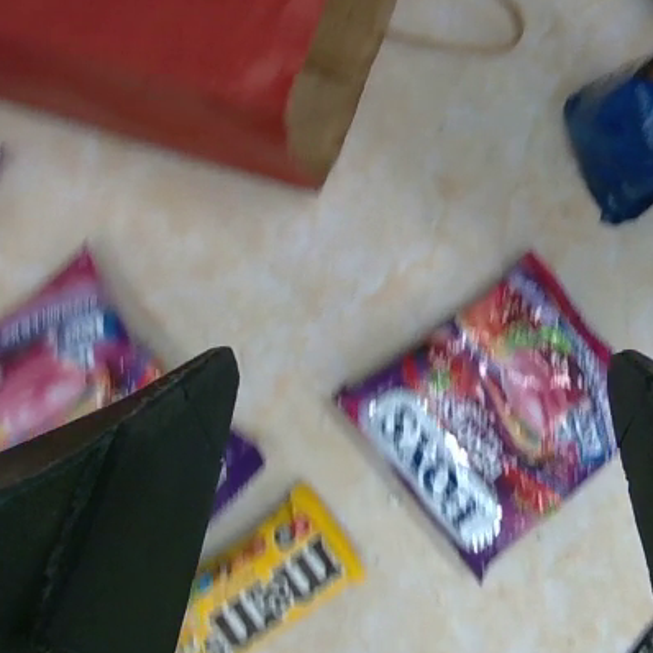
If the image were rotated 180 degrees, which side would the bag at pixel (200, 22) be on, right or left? right
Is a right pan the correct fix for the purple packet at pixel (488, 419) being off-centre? yes
